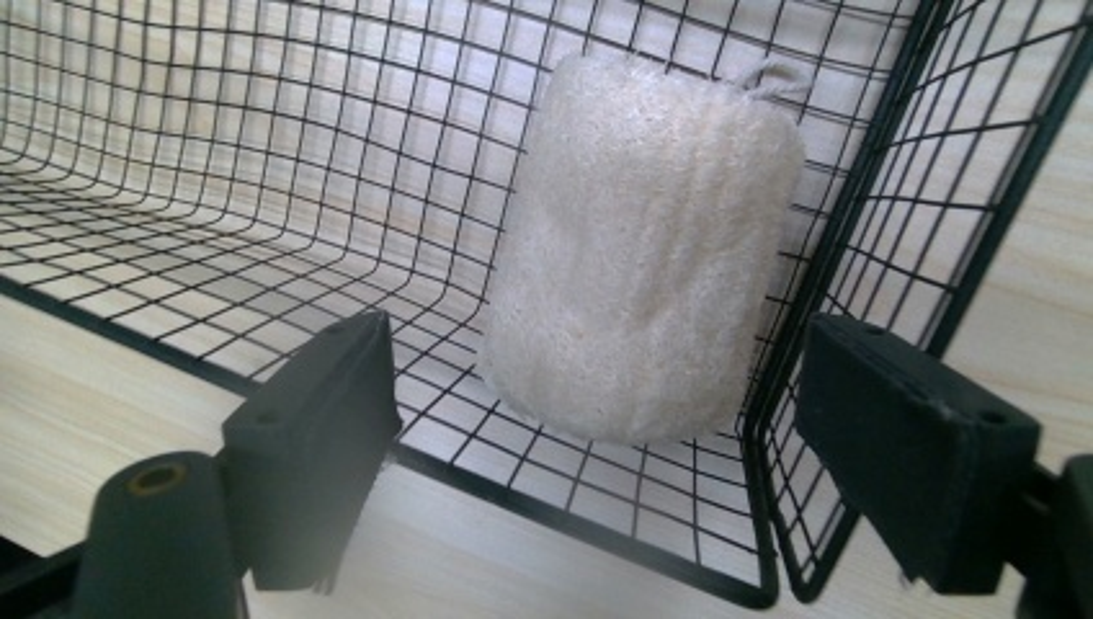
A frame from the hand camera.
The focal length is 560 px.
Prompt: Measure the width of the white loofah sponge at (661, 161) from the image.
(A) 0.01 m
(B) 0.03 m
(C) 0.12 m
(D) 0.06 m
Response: (D) 0.06 m

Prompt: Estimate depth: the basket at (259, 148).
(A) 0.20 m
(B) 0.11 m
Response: (A) 0.20 m

